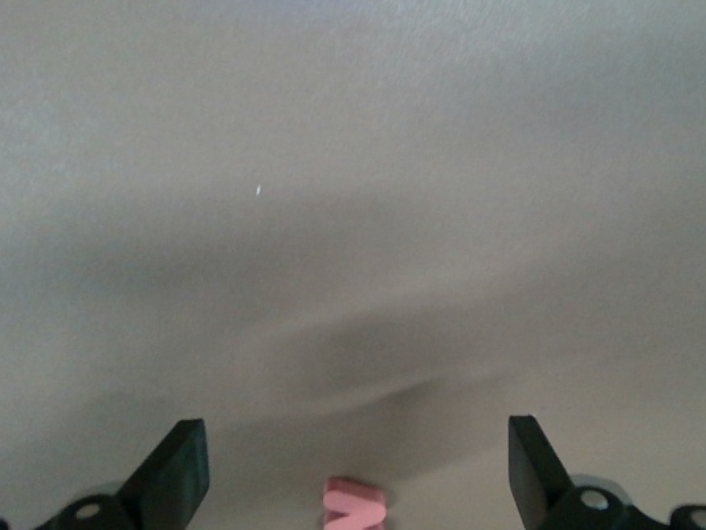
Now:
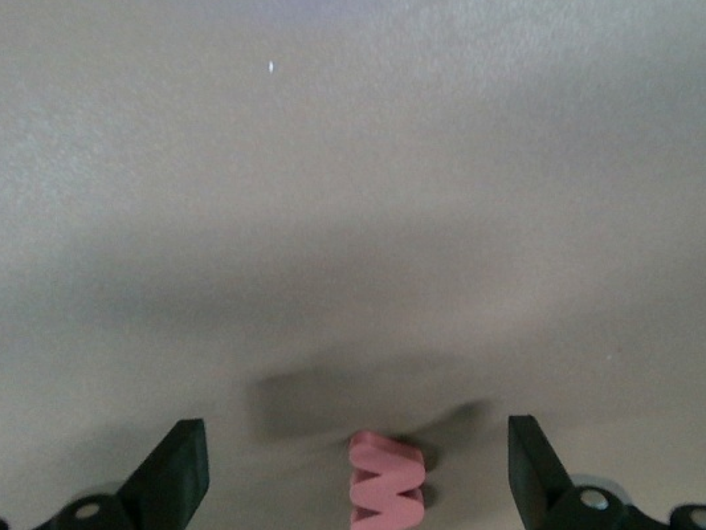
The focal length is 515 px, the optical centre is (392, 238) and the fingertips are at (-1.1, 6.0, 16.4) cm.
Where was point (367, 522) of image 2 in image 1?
out of view
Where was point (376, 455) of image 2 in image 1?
[346, 498]
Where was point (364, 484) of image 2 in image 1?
[336, 522]
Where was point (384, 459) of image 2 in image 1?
[352, 501]
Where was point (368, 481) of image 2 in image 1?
[339, 520]
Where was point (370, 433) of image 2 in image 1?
[341, 480]
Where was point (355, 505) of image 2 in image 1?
out of view
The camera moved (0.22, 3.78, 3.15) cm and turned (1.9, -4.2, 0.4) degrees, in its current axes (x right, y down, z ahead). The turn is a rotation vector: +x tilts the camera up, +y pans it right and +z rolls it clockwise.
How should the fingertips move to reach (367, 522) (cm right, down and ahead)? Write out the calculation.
Same point in image 1: out of view, so can't triangulate
Depth: about 16.3 cm
Right of the camera = (x - centre x) * depth / focal length = (367 - 392) * 16.3 / 515 = -0.8 cm
Down from the camera = (y - centre y) * depth / focal length = (522 - 238) * 16.3 / 515 = 9.0 cm
Offset = (right, down, depth) - fingertips = (-0.8, 9.0, 16.3) - (-1.1, 6.0, 16.4) = (0.3, 3.0, -0.1) cm
Would the fingertips close on that exact spot? no
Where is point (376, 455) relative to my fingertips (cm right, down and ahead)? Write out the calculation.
Same point in image 1: (346, 498)
Lens distortion: small
Without the rotation = (346, 498) rotated by (-1.9, 4.2, -0.4) degrees = (385, 519)
Parallax in y = 519 - 455 = 64 px
Pixels from centre = 519 - 238 = 281 px
Depth = (focal length * move down - pixels from centre * move ahead) / parallax = (515 * 3.78 - 281 * 3.15) / 64 = (1946.7 - 885.15) / 64 = 1061.55 / 64 = 16.6 cm
Right of the camera = (x - centre x) * depth / focal length = (376 - 392) * 16.6 / 515 = -0.5 cm
Down from the camera = (y - centre y) * depth / focal length = (455 - 238) * 16.6 / 515 = 7.0 cm
Offset = (right, down, depth) - fingertips = (-0.5, 7.0, 16.6) - (-1.1, 6.0, 16.4) = (0.6, 1.0, 0.2) cm
Would the fingertips close on that exact spot? maybe
